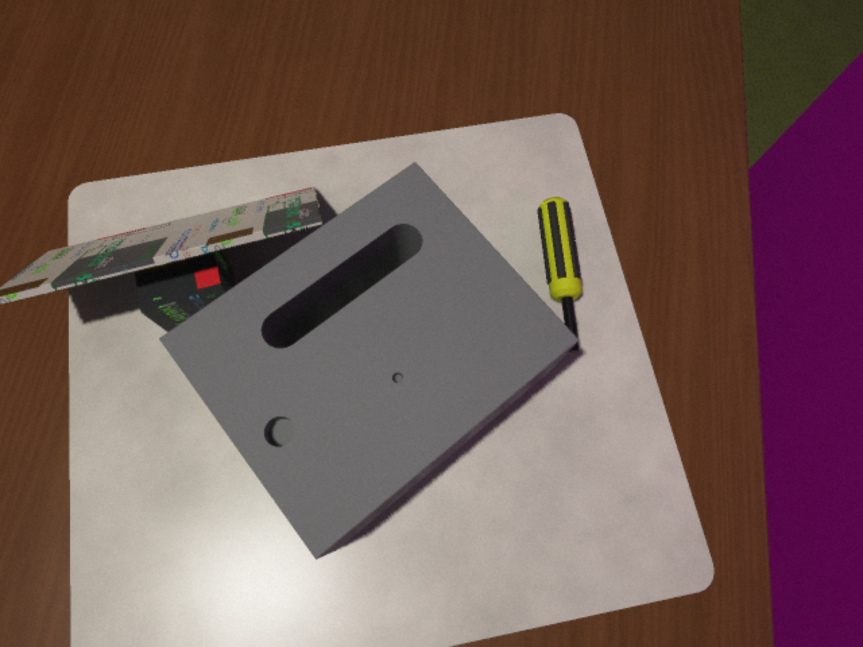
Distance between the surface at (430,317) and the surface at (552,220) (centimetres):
12.5
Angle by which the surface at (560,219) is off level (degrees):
5
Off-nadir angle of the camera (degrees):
18
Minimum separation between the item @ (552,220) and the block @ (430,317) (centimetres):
1.5
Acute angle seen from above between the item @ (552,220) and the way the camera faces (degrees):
8
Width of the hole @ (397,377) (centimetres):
0.5
